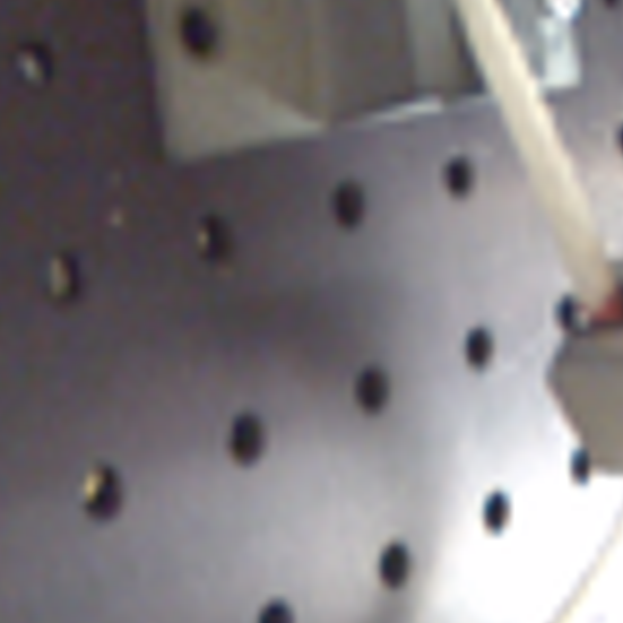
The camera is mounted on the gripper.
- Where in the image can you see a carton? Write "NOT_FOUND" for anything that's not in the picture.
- NOT_FOUND
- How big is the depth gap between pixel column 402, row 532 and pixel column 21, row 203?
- 3.5 centimeters.
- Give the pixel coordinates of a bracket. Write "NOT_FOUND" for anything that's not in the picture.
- column 298, row 4
